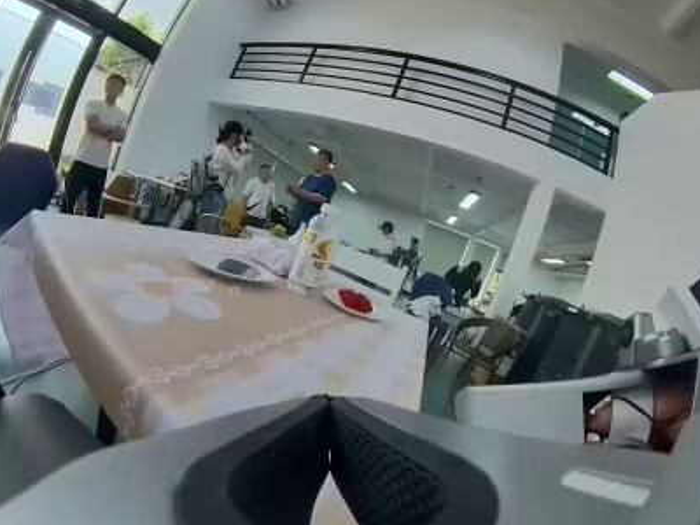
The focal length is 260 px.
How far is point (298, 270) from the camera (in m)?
0.541
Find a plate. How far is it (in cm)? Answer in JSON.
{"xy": [212, 263], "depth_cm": 47.9}
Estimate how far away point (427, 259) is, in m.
5.332
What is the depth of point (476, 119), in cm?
286.8
